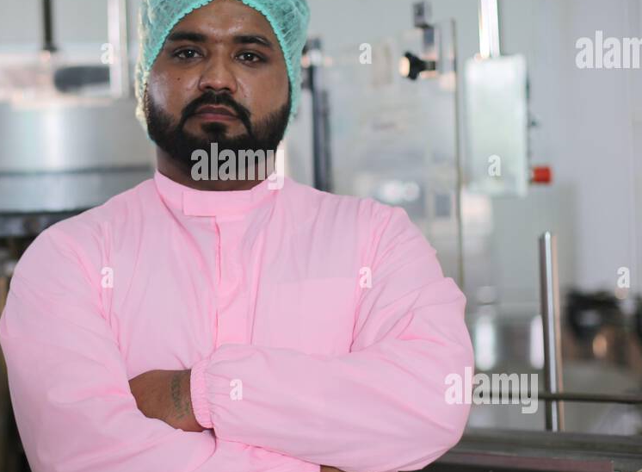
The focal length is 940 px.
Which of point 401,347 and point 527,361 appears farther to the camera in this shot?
point 527,361

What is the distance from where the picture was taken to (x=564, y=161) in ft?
11.6

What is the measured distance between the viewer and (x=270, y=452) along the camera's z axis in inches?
35.4

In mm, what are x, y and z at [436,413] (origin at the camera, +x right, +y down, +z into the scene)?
(110, 169, 921)

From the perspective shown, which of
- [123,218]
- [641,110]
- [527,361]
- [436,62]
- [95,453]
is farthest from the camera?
[527,361]

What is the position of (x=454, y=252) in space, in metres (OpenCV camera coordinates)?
(0.23, 0.03, 1.64)

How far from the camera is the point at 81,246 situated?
98 cm

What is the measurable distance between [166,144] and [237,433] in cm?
32

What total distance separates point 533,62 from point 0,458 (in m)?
2.62

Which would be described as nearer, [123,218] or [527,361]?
[123,218]

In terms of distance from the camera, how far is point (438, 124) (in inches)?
63.3

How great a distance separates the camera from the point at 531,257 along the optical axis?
3.63 m

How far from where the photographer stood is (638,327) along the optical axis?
2538 millimetres

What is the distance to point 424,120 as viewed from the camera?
1614 millimetres

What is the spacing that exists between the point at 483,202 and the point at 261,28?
2593 mm

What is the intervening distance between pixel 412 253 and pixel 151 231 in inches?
11.1

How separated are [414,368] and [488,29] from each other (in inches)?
26.1

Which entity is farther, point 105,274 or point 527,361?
point 527,361

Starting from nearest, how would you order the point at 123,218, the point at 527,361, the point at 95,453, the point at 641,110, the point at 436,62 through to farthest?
the point at 95,453, the point at 123,218, the point at 436,62, the point at 641,110, the point at 527,361

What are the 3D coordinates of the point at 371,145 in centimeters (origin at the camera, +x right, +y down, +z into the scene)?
(9, -16, 167)

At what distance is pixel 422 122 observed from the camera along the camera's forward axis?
63.6 inches

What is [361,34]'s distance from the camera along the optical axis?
3449mm

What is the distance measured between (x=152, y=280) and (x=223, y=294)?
8cm
